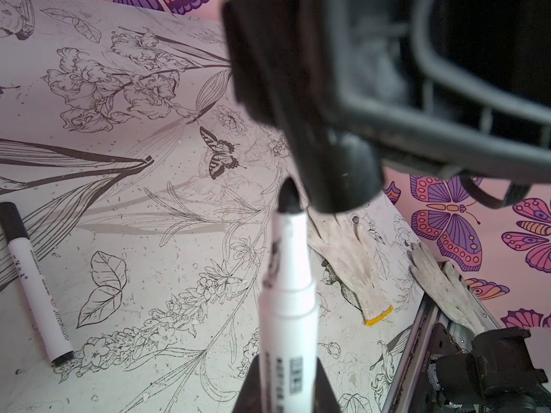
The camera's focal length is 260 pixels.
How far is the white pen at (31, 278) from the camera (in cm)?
20.9
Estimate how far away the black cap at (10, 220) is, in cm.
23.3
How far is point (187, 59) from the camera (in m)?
0.46
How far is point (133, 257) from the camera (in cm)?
26.6
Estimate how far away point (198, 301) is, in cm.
28.0
